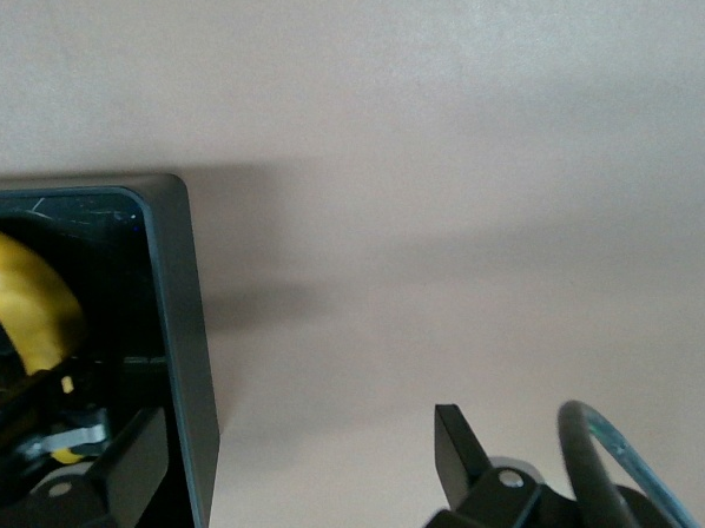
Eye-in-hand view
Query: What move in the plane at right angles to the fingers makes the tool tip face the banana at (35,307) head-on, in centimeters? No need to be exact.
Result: left by 16 centimetres / up by 1 centimetre
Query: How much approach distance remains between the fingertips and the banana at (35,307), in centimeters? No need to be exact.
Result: about 10 centimetres
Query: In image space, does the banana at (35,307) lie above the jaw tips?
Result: yes
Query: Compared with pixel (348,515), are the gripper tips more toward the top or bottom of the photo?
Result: top
